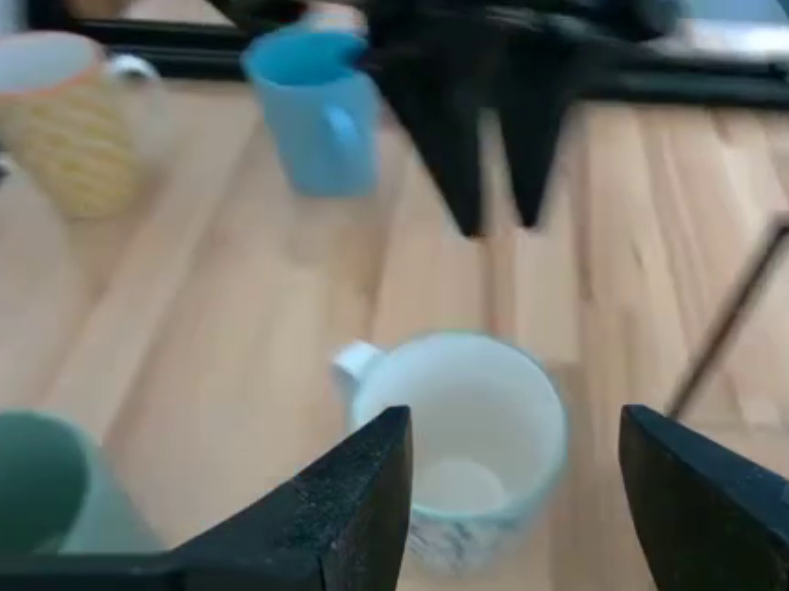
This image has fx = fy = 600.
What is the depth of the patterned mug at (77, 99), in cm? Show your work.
Actual size: about 10.3 cm
Endpoints: (13, 159), (126, 55)
Apparent size = sqrt((126 - 13)^2 + (159 - 55)^2) = 154 px
Distance = focal length * actual size / apparent size = 600 * 10.3 / 154 = 40.1 cm
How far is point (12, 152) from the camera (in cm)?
39.5
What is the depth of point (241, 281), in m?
0.411
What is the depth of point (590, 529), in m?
0.313
